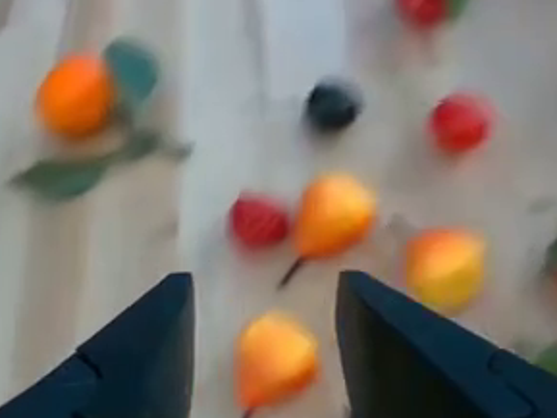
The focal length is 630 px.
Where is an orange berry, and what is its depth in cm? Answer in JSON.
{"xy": [276, 359], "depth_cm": 22.0}
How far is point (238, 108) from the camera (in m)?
0.32
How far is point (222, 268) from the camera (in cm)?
27.2
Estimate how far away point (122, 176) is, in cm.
31.2
